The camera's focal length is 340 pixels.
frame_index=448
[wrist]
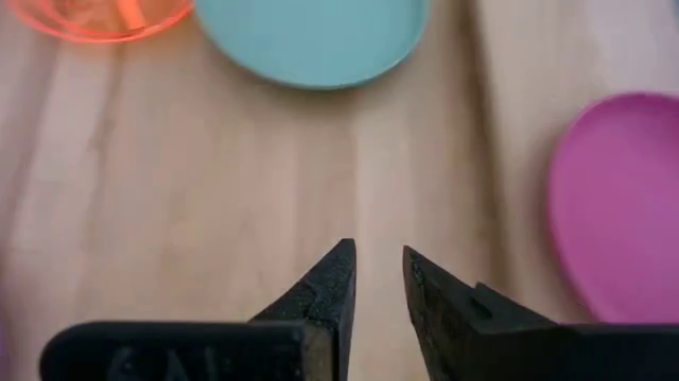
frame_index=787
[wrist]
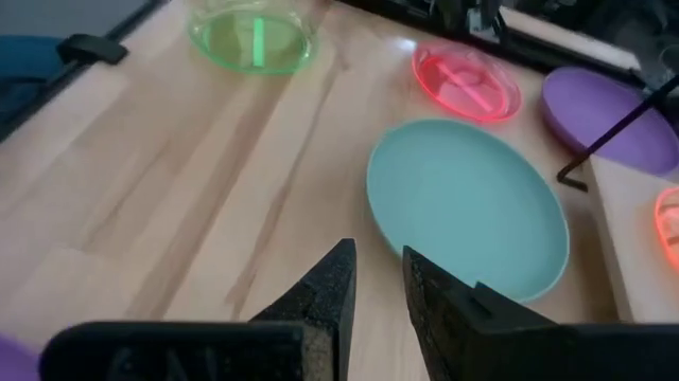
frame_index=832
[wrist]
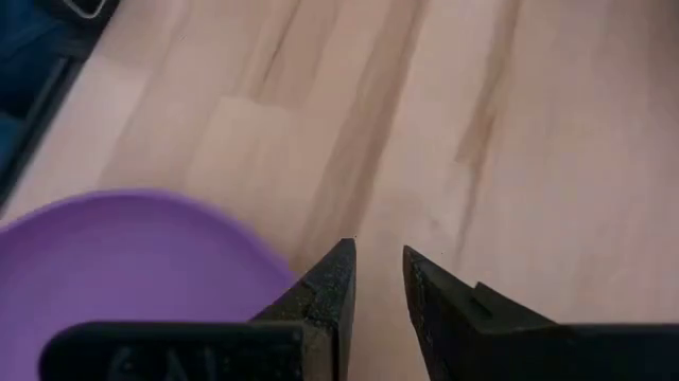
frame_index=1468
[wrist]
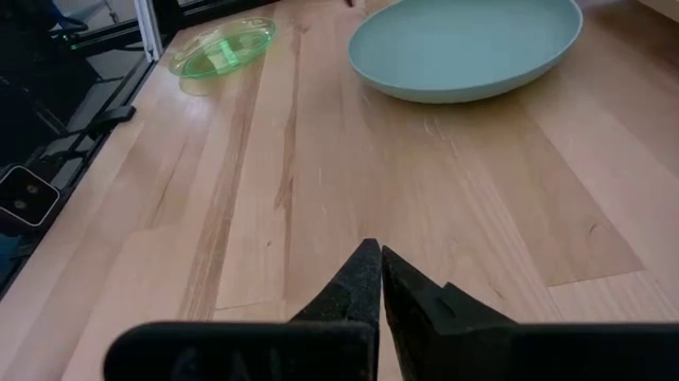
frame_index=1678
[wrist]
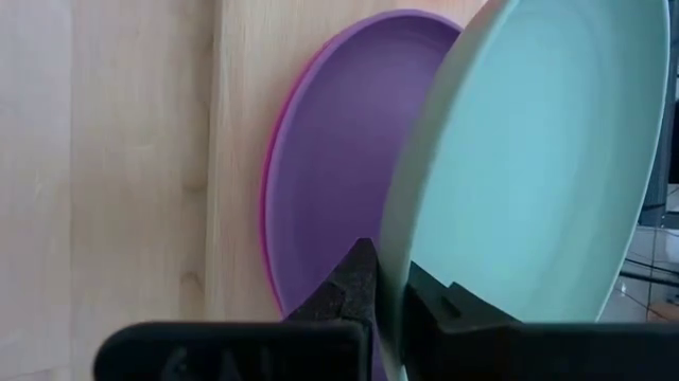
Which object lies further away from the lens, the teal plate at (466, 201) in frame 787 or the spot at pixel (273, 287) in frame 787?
teal plate at (466, 201) in frame 787

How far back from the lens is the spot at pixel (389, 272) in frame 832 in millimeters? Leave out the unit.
153

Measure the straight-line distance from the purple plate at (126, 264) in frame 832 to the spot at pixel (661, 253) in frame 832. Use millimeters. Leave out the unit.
235

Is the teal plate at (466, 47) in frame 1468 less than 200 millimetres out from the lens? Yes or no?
No.

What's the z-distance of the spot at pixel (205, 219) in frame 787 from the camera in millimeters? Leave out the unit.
278

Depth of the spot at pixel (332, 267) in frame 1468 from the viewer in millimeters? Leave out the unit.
210

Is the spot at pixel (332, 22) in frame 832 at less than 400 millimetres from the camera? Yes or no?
Yes.

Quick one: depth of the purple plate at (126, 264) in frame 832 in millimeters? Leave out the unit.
159

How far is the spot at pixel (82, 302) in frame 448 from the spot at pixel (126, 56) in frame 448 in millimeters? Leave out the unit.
187

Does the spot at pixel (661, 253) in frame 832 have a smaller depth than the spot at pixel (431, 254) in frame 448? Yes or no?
Yes.

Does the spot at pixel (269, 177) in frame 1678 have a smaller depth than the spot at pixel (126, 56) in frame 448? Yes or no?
Yes.

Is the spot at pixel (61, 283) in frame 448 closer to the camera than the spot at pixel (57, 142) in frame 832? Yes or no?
No.

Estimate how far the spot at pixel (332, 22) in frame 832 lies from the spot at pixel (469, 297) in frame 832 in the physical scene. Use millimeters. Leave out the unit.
172

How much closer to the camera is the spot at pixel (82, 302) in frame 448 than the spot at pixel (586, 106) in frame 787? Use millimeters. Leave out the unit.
266

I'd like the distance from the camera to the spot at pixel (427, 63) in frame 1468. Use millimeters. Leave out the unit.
324

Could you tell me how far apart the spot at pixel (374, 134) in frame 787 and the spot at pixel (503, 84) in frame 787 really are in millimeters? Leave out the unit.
235

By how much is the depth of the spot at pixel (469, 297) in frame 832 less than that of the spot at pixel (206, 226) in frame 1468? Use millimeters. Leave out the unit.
191

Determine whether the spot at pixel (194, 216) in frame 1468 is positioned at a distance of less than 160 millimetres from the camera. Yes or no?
No.

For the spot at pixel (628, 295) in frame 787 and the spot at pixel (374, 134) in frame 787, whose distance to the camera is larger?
spot at pixel (374, 134) in frame 787

